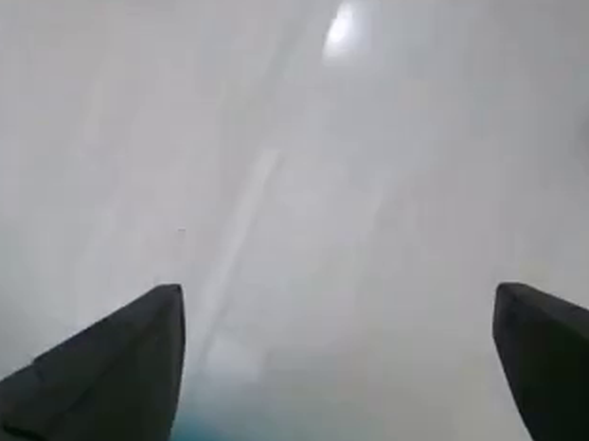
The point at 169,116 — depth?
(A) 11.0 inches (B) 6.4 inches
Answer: A
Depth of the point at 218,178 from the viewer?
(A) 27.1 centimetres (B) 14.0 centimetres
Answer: A
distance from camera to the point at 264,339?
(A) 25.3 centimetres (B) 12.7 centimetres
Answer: A
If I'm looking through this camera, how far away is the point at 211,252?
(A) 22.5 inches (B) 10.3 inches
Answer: B
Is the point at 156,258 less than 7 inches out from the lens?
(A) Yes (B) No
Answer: B
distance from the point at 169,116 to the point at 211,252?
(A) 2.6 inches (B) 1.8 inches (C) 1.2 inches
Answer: A
